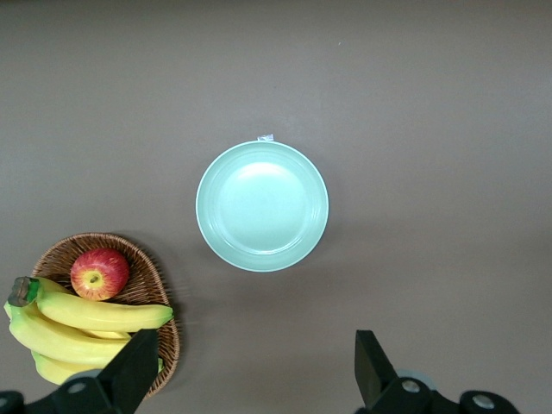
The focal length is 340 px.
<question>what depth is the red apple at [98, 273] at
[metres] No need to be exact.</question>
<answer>0.46</answer>
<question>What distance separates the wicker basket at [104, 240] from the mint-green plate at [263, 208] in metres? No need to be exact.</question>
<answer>0.24</answer>
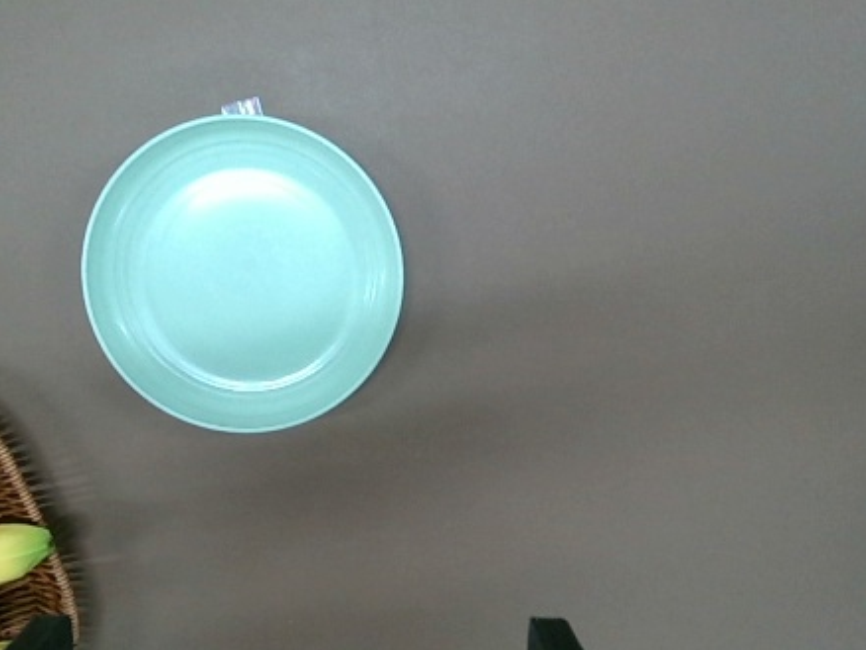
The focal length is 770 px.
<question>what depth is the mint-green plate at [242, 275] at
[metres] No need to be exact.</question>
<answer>0.49</answer>
